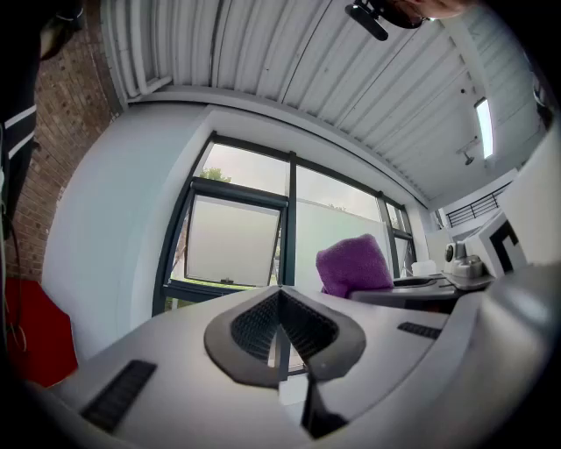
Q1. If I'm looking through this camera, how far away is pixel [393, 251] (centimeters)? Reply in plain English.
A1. I'd say 152 cm.

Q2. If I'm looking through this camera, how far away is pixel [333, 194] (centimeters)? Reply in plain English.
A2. I'd say 154 cm.

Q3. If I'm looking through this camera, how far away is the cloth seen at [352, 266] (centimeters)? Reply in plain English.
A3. I'd say 12 cm.

